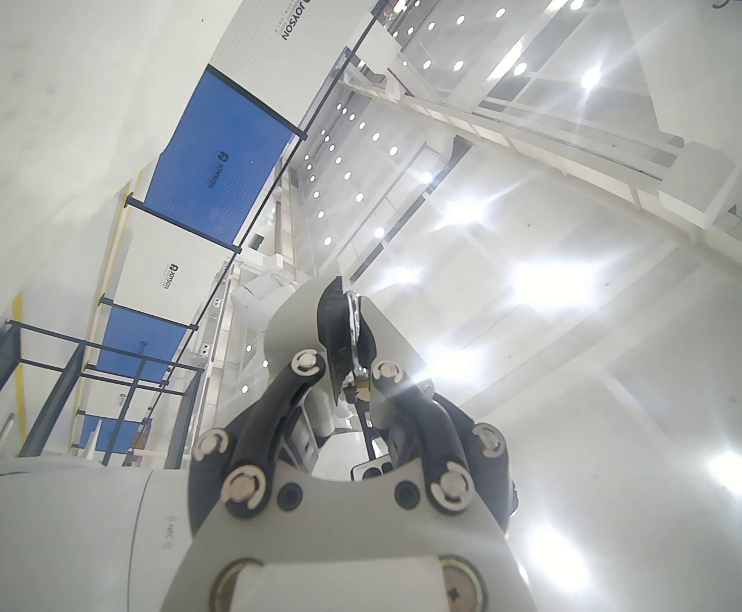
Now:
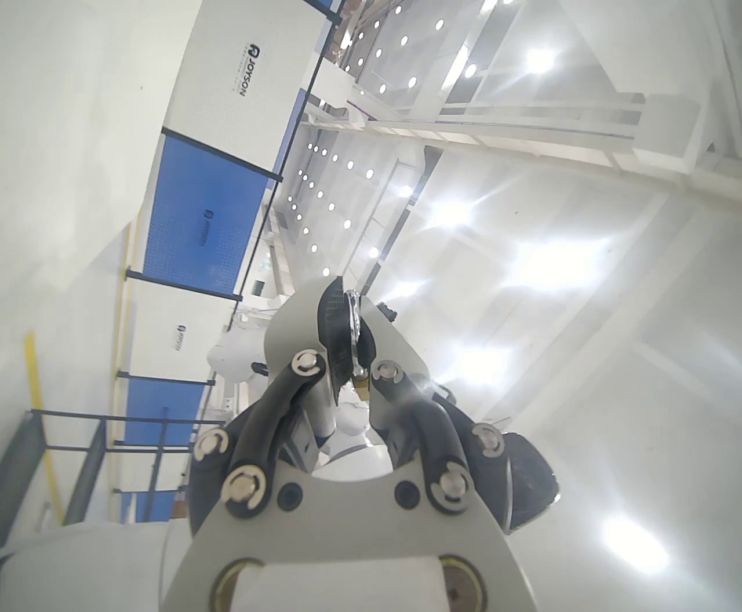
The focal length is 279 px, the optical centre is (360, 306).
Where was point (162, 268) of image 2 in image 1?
[164, 201]
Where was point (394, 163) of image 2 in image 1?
[421, 145]
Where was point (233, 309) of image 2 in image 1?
[229, 259]
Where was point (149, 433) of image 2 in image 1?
[126, 366]
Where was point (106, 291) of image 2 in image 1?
[103, 214]
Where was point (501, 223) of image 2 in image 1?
[511, 232]
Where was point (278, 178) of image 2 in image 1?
[302, 135]
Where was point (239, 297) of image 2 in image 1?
[237, 248]
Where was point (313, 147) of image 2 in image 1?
[341, 108]
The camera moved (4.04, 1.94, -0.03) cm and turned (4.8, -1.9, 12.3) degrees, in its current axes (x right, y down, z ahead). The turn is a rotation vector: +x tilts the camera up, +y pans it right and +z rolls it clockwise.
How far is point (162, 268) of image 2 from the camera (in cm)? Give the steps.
In image 1: (164, 201)
Lens distortion: too large to triangulate
Depth ≈ 295.5 cm
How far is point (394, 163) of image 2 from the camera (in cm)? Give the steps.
In image 1: (421, 145)
Lens distortion: small
Corrected for the turn = (421, 145) rotated by (-4.8, 1.9, -12.3) degrees = (396, 164)
Shift in x = 396 - 394 = 2 px, too small to triangulate
Depth ≈ 792.9 cm
